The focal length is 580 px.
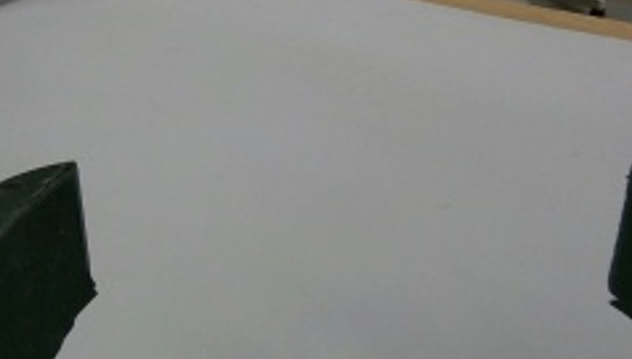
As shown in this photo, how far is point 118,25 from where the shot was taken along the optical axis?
37.5 cm

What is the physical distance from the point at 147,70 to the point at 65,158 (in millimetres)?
89

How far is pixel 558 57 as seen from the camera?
35.6 cm

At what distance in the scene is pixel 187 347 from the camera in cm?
18.2

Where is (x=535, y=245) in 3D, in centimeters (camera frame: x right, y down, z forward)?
(8.3, 2.5, 22.3)

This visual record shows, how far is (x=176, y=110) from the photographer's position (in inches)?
11.51

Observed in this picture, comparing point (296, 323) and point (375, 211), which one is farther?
point (375, 211)

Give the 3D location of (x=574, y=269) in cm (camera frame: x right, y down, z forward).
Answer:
(9.4, 3.2, 21.4)

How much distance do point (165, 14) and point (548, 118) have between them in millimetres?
257

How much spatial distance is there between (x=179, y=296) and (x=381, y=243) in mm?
77

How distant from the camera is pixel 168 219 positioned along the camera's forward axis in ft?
0.747

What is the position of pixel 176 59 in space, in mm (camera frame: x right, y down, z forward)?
(-83, -71, 337)

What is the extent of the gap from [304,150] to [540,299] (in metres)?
0.119

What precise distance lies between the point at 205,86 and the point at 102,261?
0.134 m

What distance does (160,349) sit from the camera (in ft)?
0.596

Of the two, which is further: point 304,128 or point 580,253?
point 304,128

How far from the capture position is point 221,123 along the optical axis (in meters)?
0.285

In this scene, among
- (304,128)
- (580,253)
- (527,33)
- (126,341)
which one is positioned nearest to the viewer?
(126,341)

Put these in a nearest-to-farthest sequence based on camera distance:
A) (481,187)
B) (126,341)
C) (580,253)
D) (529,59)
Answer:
(126,341) < (580,253) < (481,187) < (529,59)

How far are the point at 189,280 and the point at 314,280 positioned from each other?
4.4cm

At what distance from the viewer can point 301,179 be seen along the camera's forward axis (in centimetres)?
25.1

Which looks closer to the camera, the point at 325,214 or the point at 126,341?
the point at 126,341

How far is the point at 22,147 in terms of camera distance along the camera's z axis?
10.32 inches
